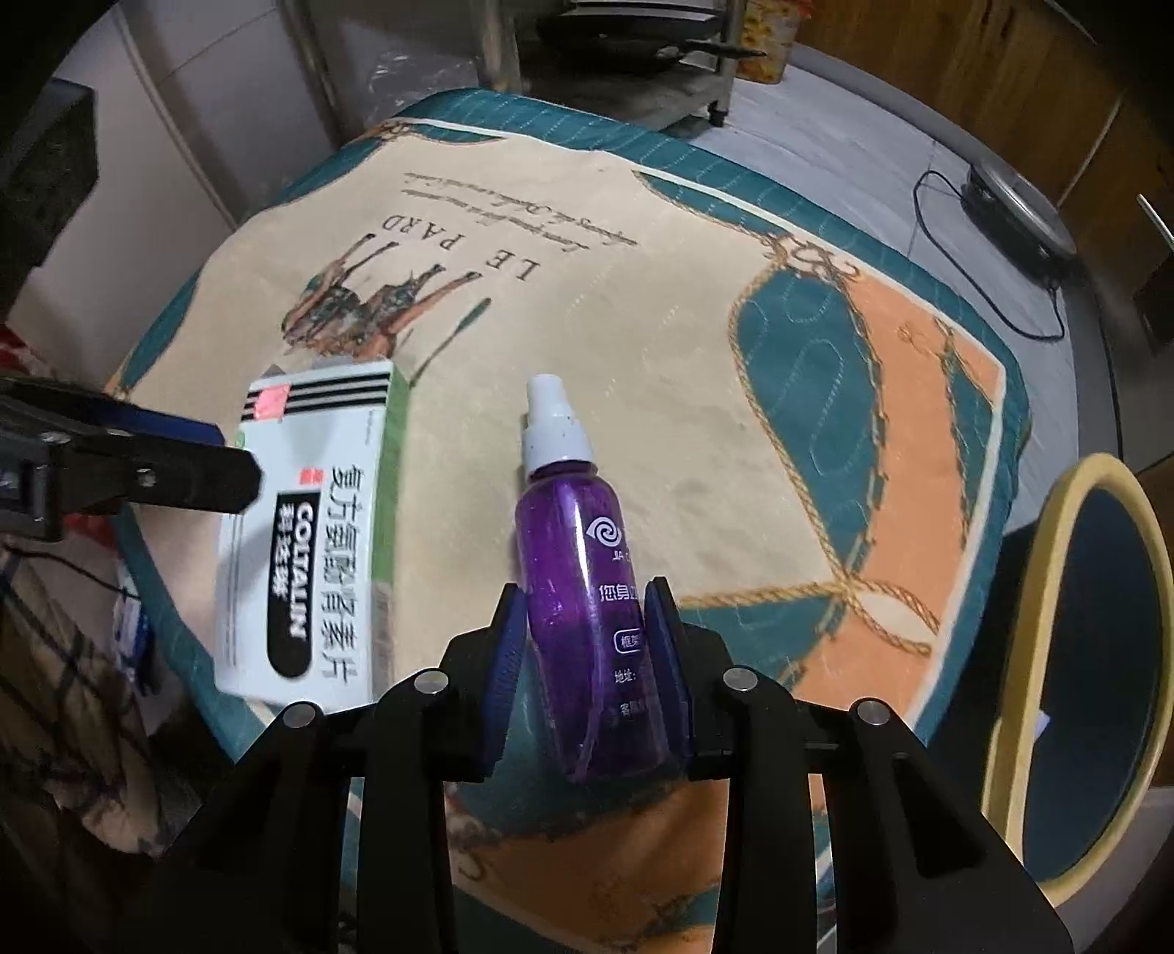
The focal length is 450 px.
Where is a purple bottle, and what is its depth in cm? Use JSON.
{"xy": [605, 717], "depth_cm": 10.5}
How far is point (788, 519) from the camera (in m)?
0.149
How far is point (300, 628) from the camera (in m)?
0.119
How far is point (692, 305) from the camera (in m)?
0.182
